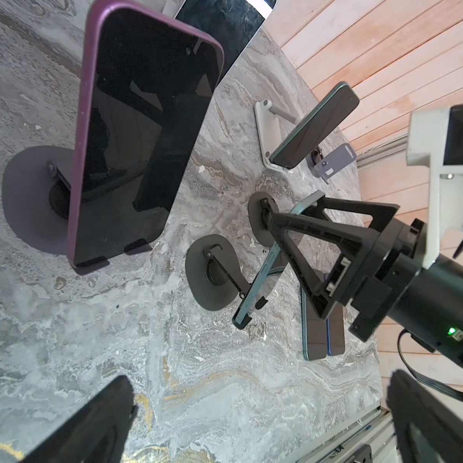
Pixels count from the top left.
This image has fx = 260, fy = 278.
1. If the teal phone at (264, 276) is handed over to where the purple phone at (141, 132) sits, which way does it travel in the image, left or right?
left
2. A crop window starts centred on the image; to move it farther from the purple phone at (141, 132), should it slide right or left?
right
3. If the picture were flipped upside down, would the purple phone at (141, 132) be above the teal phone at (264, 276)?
no
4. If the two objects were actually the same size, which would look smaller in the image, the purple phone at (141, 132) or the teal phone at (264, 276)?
the teal phone
